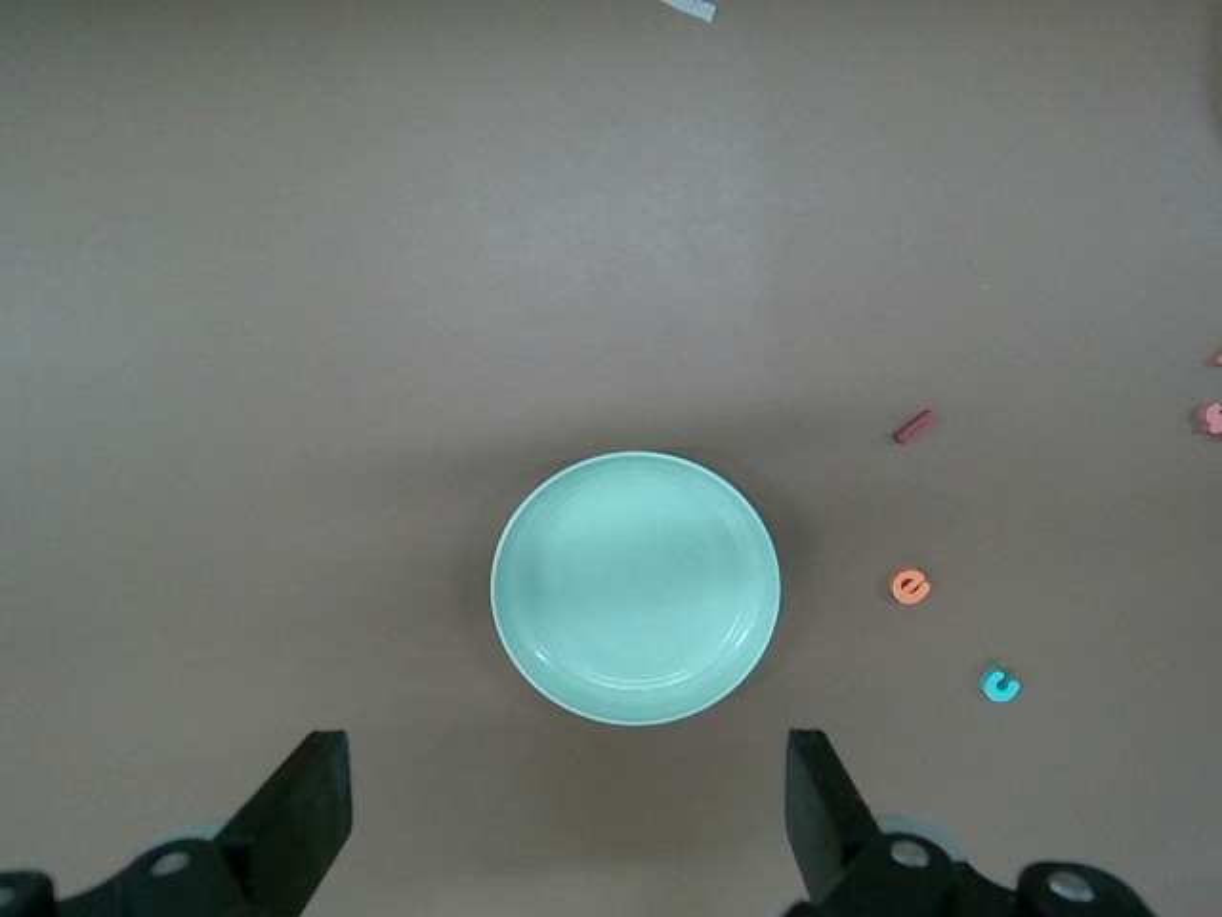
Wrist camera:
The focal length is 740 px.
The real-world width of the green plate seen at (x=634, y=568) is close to 0.195 metres.
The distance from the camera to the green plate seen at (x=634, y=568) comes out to 0.524 metres.
